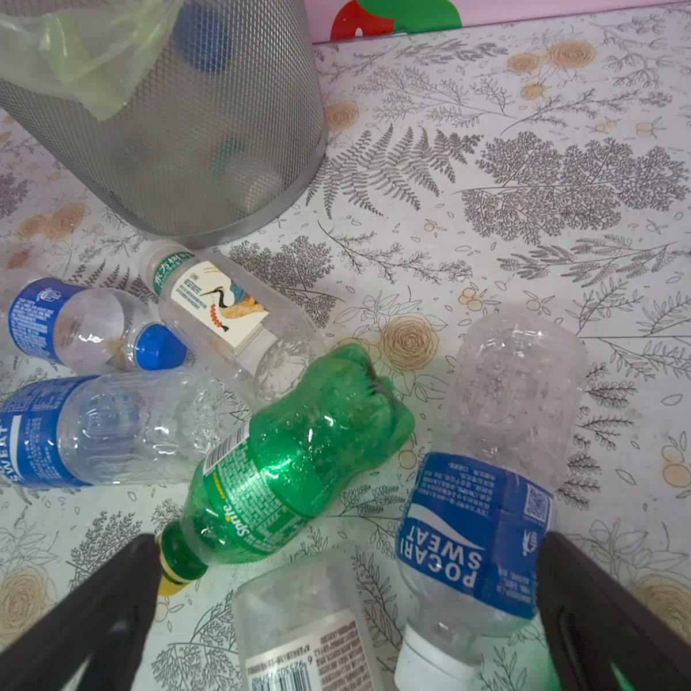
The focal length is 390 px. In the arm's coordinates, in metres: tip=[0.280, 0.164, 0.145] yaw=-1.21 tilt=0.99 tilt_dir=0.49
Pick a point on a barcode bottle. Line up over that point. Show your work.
Barcode bottle: at (304, 634)
Spot straight below the gripper: (392, 563)
Gap right in the image ~ -0.032 m
Gap up in the image ~ -0.023 m
Image right, in the arm's axes = (cos(yaw), sin(yaw)) = (cos(-1.21), sin(-1.21)) = (0.353, -0.936)
Image up, in the arm's axes = (-sin(yaw), cos(yaw)) = (0.936, 0.353)
Move = gap right * image right + gap up * image up = -0.032 * (0.353, -0.936) + (-0.023) * (0.936, 0.353) = (-0.033, 0.022) m
Target = tip + move = (0.280, 0.164) + (-0.033, 0.022) = (0.247, 0.186) m
Length of the move = sqrt((-0.033)**2 + 0.022**2) = 0.040 m
Already lined up (within 0.02 m)? 0.040 >= 0.02, so no
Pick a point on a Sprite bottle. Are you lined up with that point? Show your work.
Sprite bottle: at (280, 473)
Spot straight below the gripper: (392, 563)
Gap right in the image ~ -0.044 m
Gap up in the image ~ 0.035 m
Image right, in the arm's axes = (cos(yaw), sin(yaw)) = (cos(-1.21), sin(-1.21)) = (0.353, -0.936)
Image up, in the arm's axes = (-sin(yaw), cos(yaw)) = (0.936, 0.353)
Move = gap right * image right + gap up * image up = -0.044 * (0.353, -0.936) + 0.035 * (0.936, 0.353) = (0.017, 0.054) m
Target = tip + move = (0.280, 0.164) + (0.017, 0.054) = (0.297, 0.218) m
Length of the move = sqrt(0.017**2 + 0.054**2) = 0.057 m
Lined up (within 0.02 m)? 0.057 >= 0.02, so no
